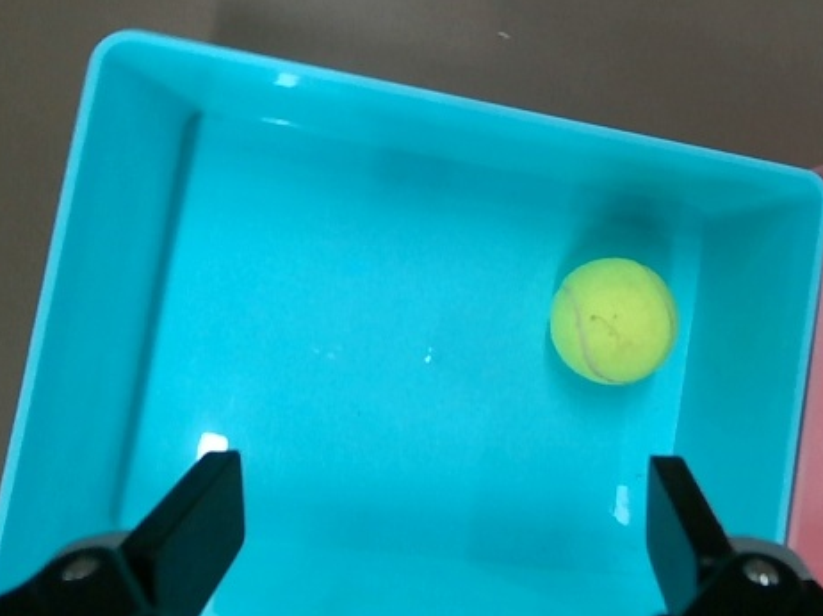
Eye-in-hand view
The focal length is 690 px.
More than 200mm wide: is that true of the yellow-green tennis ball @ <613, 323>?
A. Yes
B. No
B
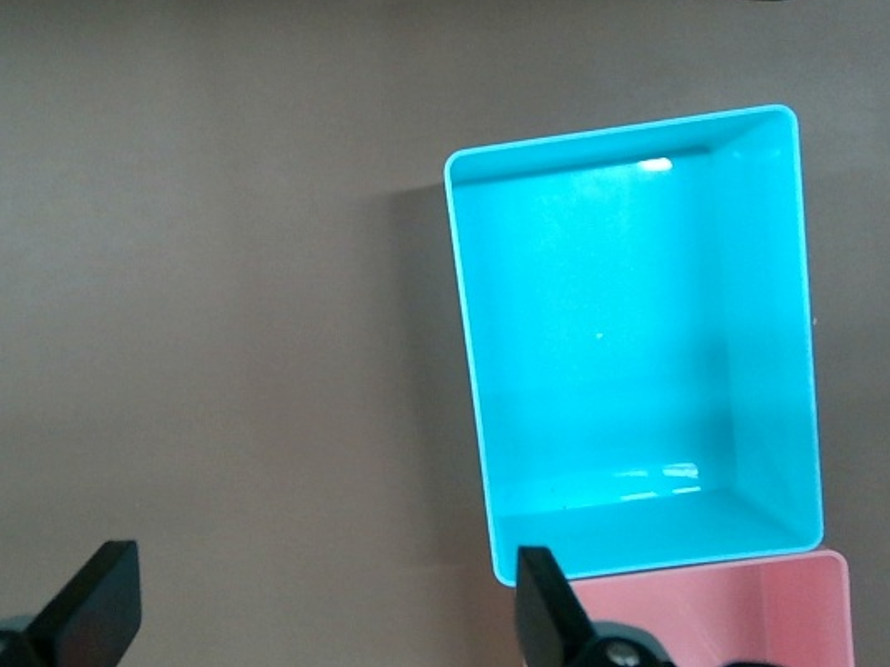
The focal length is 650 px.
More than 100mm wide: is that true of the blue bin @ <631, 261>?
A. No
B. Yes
B
